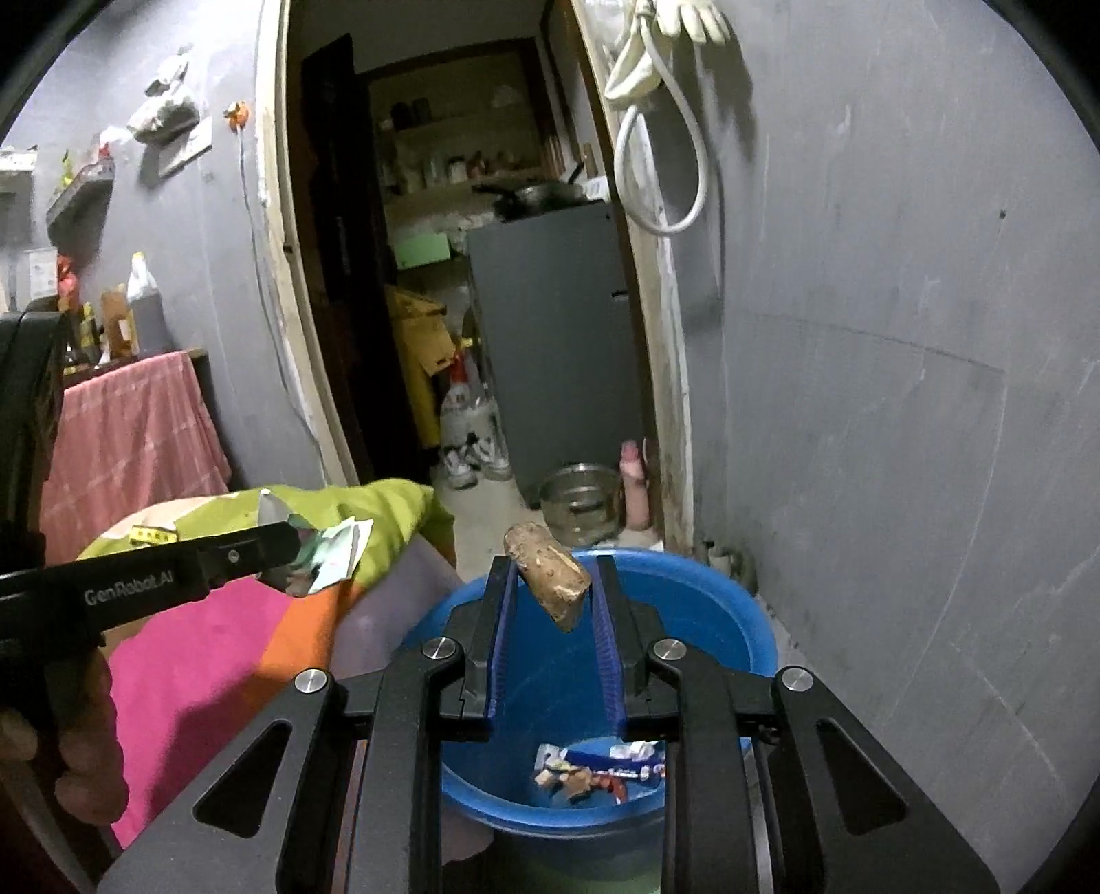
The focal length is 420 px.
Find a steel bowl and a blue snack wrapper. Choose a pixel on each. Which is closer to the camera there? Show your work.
Steel bowl: pixel (577, 495), depth ≈ 111.5 cm
Blue snack wrapper: pixel (599, 764), depth ≈ 38.9 cm
Depths: 38.9 < 111.5
Closer: blue snack wrapper
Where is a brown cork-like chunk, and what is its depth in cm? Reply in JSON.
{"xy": [550, 581], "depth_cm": 11.4}
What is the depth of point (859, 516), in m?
0.46
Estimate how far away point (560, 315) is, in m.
1.10
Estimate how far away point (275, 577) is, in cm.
15.3
